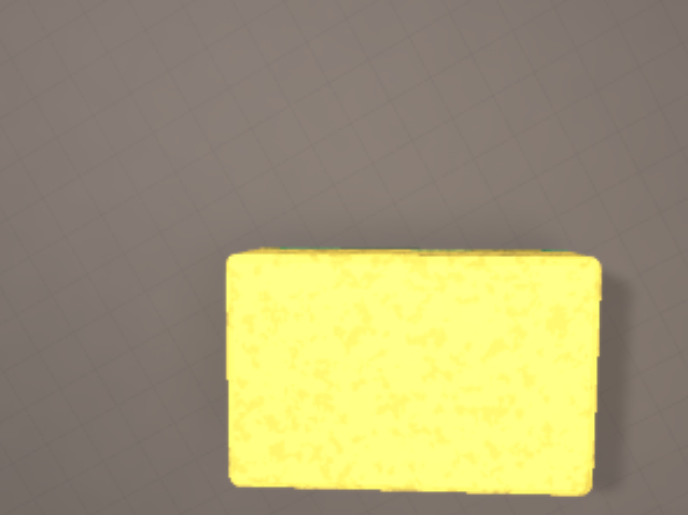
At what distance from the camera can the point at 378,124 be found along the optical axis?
22.3 centimetres

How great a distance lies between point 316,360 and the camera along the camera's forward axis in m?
0.19

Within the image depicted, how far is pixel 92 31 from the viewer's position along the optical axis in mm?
229

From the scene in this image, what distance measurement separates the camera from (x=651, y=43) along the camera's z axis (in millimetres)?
214

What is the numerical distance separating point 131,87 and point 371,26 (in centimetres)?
7.0

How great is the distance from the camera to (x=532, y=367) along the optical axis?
0.607 ft

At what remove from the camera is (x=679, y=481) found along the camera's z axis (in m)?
0.22

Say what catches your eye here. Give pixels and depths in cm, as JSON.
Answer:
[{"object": "sponge", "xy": [413, 369], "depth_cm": 18.8}]

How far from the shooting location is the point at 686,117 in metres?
0.21

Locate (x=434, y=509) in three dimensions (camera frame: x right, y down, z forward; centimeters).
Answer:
(2.7, 7.4, 22.7)

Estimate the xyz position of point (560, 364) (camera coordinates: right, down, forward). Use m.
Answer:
(0.052, 0.026, 0.184)

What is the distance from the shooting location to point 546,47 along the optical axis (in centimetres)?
21.7
